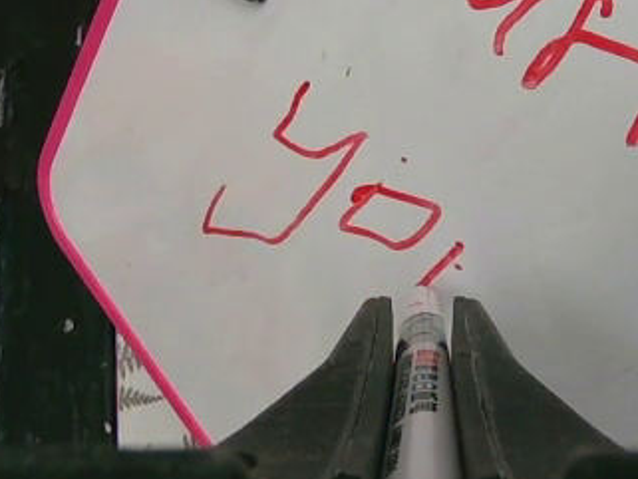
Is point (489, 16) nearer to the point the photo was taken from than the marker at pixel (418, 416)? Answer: no
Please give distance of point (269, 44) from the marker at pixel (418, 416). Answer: about 13.5 centimetres
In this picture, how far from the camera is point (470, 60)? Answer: about 17.3 centimetres
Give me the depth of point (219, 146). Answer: about 23.5 centimetres
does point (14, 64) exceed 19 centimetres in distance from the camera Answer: yes
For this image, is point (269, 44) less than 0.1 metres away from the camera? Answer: no
